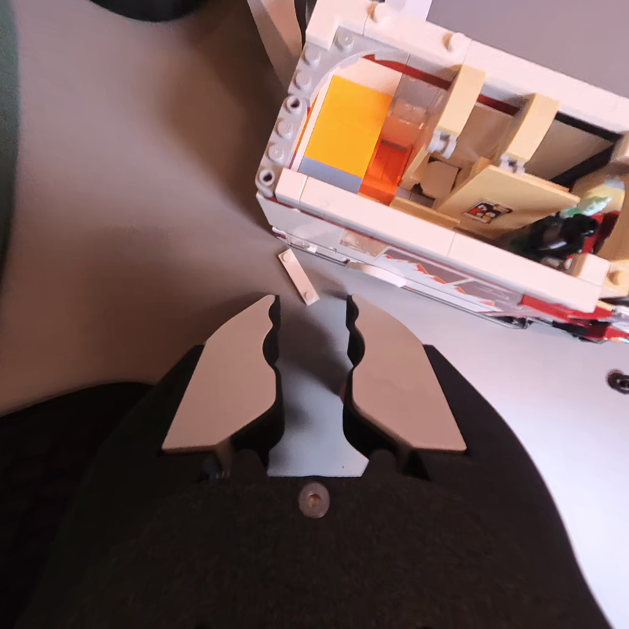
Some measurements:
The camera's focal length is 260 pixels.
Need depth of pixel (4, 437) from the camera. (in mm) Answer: 128 mm
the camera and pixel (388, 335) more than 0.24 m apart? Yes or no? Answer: No
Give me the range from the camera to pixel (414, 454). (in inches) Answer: 2.4 in
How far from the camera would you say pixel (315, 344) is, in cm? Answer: 14.9 cm
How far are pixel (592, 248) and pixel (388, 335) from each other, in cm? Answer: 7.5 cm
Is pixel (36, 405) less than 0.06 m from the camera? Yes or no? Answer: No
